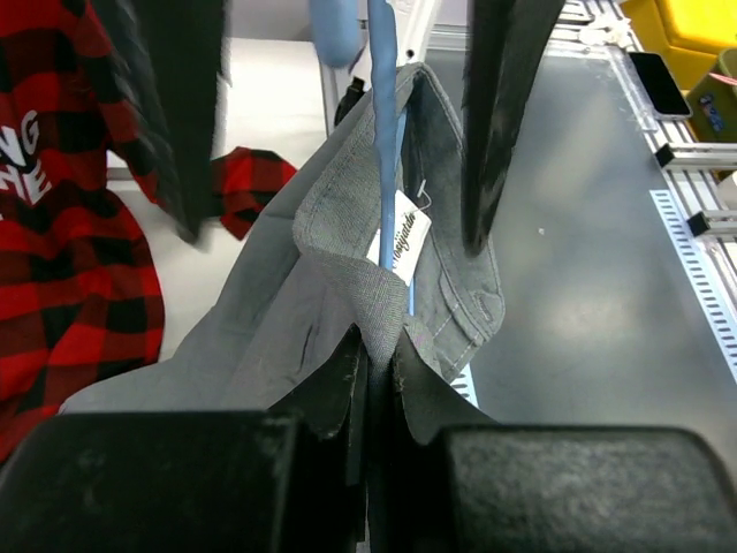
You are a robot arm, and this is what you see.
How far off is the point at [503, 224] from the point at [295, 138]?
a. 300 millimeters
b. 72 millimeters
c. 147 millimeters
a.

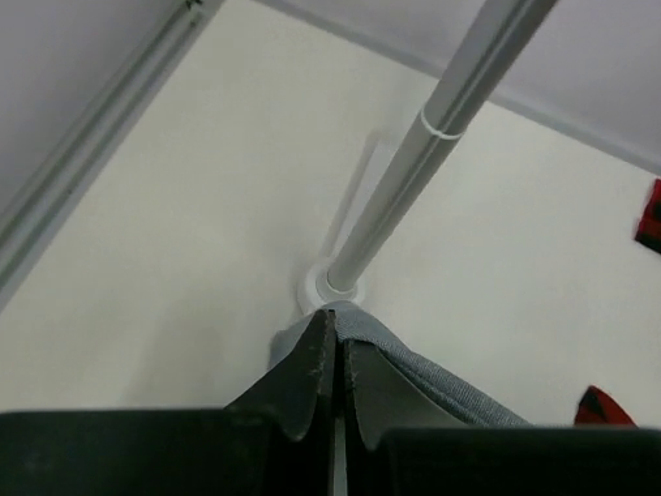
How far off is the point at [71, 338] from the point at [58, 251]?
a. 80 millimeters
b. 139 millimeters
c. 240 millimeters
a.

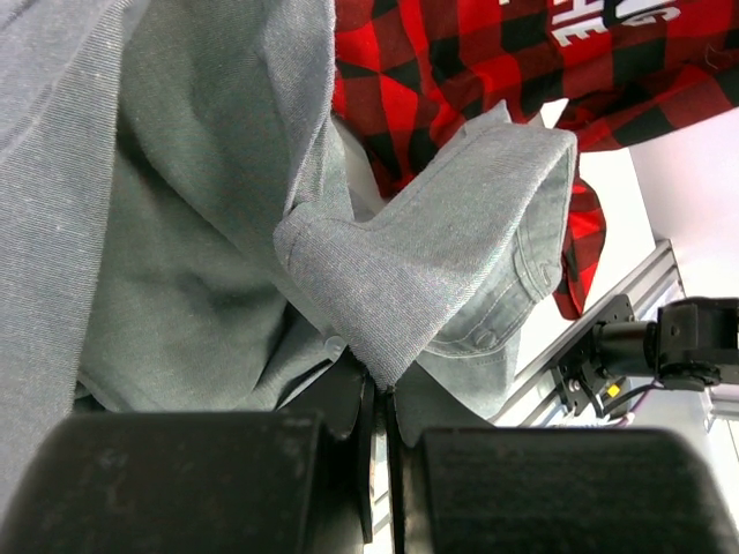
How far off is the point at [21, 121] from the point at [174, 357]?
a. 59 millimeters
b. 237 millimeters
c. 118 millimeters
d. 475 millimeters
c.

